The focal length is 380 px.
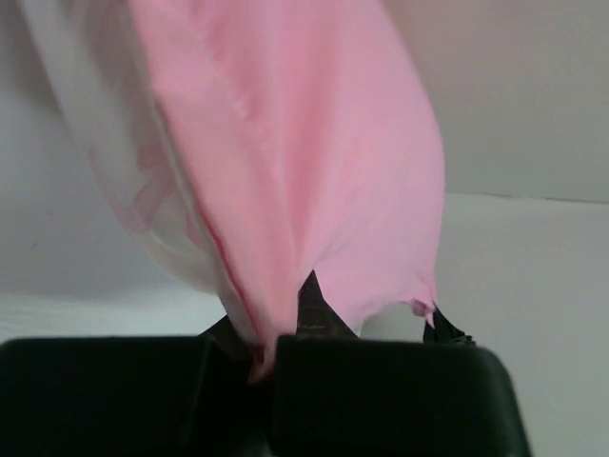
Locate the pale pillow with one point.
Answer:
(114, 181)

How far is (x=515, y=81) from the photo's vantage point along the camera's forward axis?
55.7cm

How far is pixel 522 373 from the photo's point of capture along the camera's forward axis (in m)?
0.85

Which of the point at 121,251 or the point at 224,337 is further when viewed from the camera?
the point at 121,251

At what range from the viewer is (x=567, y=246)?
886 mm

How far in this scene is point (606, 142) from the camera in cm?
62.6

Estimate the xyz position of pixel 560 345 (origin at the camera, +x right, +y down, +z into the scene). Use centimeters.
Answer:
(57.8, 25.5, 83.3)

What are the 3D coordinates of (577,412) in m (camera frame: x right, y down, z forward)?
(0.580, 0.384, 0.787)

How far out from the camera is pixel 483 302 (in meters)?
0.93

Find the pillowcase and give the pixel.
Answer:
[304,162]

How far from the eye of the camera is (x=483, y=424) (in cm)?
2.9

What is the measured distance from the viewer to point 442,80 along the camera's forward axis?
23.71 inches

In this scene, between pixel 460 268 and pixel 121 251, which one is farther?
pixel 460 268

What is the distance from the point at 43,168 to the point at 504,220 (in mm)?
997

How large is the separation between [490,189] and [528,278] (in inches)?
9.22

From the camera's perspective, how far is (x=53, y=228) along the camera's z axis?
0.29 meters

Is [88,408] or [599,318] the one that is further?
[599,318]

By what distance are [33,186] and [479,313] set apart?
3.104 ft

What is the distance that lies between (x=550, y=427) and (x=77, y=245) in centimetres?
96.4
